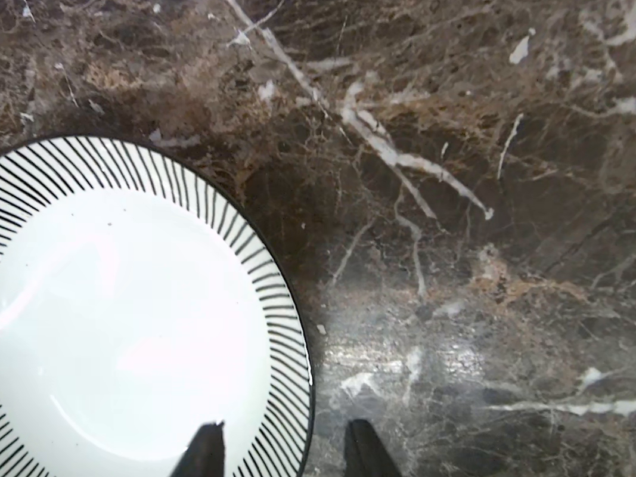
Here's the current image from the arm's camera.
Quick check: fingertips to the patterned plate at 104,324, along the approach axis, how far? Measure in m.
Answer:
Around 0.100 metres forward.
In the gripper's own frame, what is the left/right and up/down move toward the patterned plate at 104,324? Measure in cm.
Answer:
Shift 9.1 centimetres to the left and 5.3 centimetres down.
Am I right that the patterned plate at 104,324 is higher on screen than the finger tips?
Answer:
Yes.
